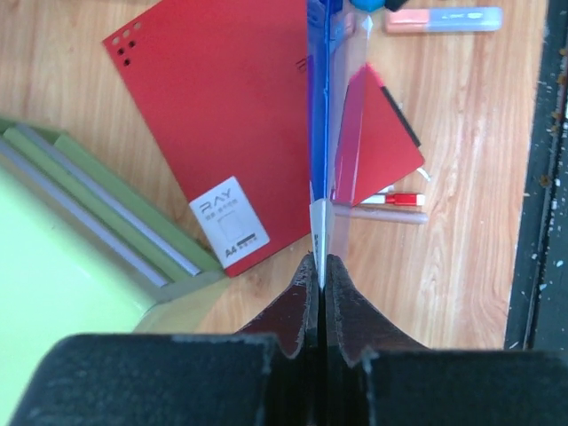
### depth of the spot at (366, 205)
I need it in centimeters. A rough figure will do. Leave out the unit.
41

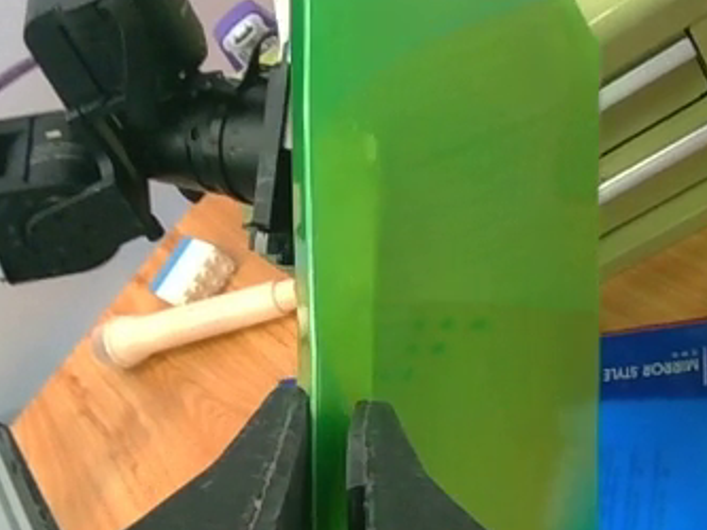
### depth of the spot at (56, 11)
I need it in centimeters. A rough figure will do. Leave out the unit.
39

